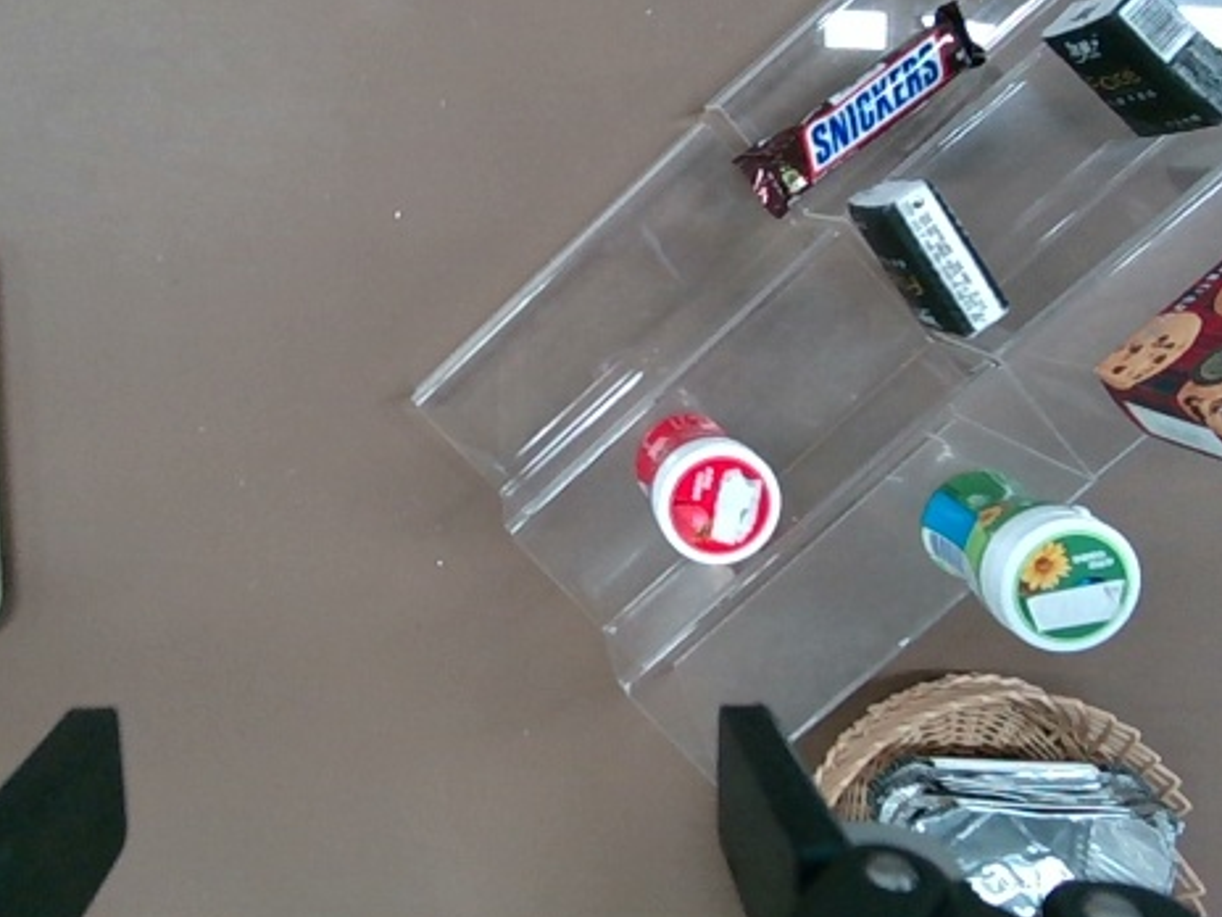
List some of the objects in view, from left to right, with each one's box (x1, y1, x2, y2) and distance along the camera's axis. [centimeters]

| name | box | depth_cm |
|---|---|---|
| white red-lidded bottle | [635, 411, 782, 564] | 40.8 |
| chocolate bar | [735, 3, 985, 216] | 51.0 |
| wicker basket | [816, 675, 1206, 917] | 61.2 |
| chocolate bar | [848, 179, 1009, 337] | 43.1 |
| white green-lidded bottle | [922, 472, 1140, 651] | 37.9 |

